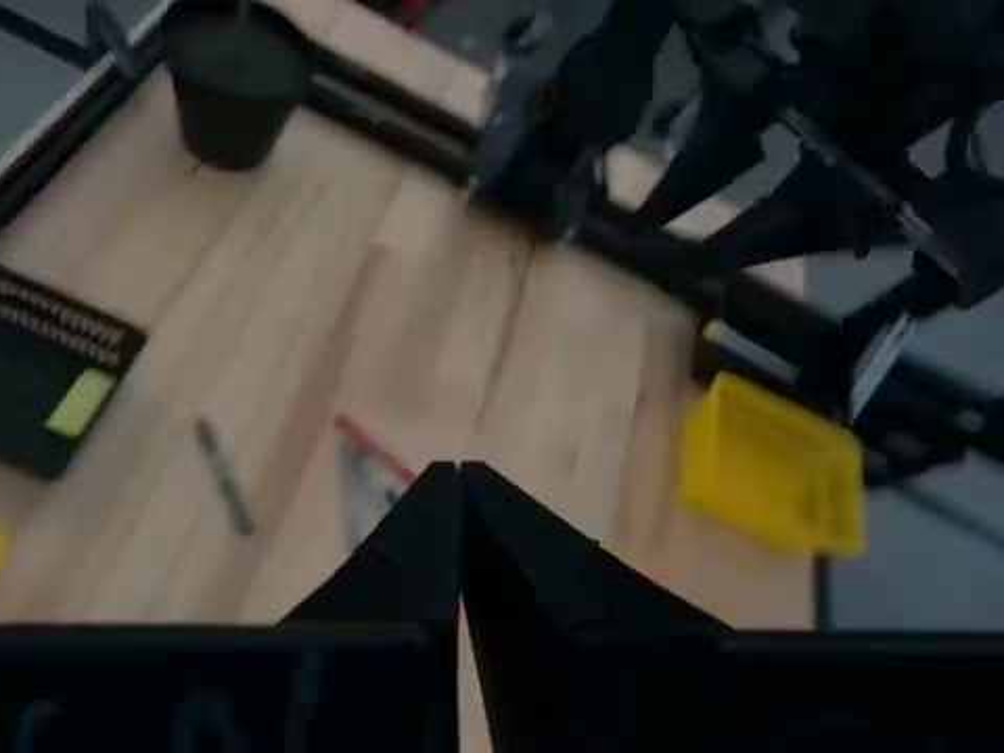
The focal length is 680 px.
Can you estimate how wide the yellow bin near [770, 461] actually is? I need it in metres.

Best guess: 0.163 m.

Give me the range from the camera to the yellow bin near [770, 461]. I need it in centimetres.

The camera is 63.4 cm from the yellow bin near [770, 461].

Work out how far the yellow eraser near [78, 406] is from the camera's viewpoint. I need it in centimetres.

Roughly 43.9 cm from the viewpoint.

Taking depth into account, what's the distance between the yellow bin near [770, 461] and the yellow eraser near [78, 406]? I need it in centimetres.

They're about 59.2 cm apart.

